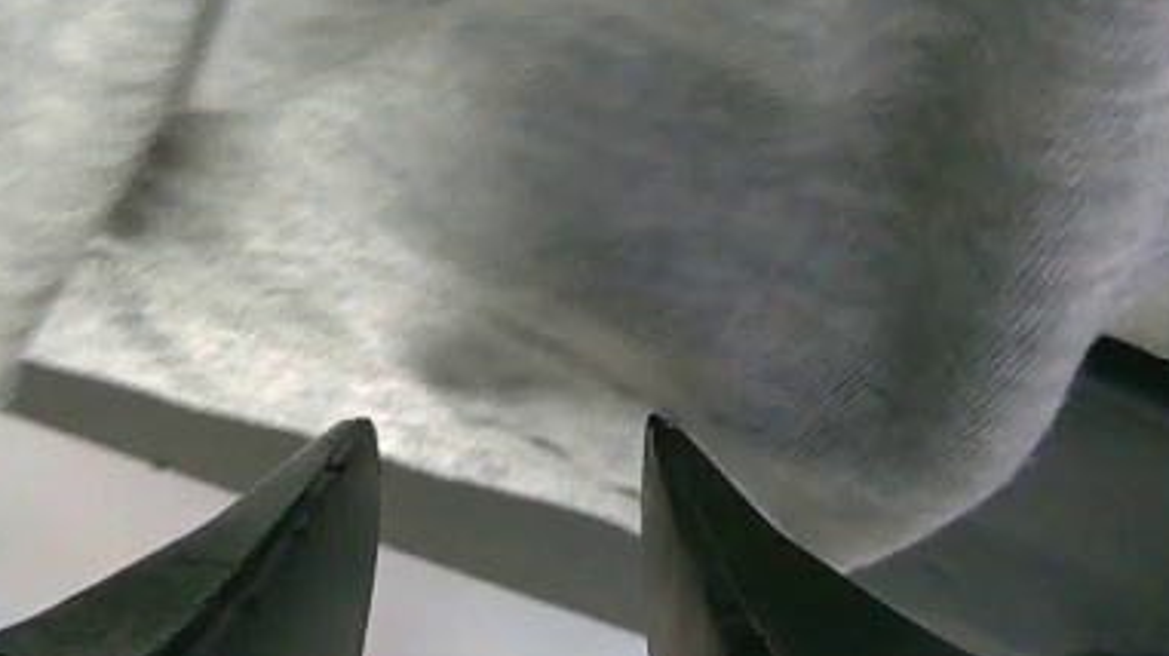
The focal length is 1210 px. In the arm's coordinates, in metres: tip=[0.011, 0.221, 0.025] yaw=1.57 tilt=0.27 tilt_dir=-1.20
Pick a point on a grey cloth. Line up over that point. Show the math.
Grey cloth: at (501, 16)
Spot straight below the gripper: (521, 407)
Offset right in the image ≈ 0.001 m
Offset up in the image ≈ 0.066 m
Image right, in the arm's axes = (cos(yaw), sin(yaw)) = (cos(1.57), sin(1.57)) = (0.001, 1.000)
Image up, in the arm's axes = (-sin(yaw), cos(yaw)) = (-1.000, 0.001)
Move = offset right × image right + offset up × image up = 0.001 × (0.001, 1.000) + 0.066 × (-1.000, 0.001) = (-0.066, 0.001) m
New position = tip + move = (0.011, 0.221) + (-0.066, 0.001) = (-0.055, 0.222) m
Distance to move = √((-0.066)² + 0.001²) = 0.066 m
Lined up to begin with (within 0.02 m)? 0.066 ≥ 0.02, so no
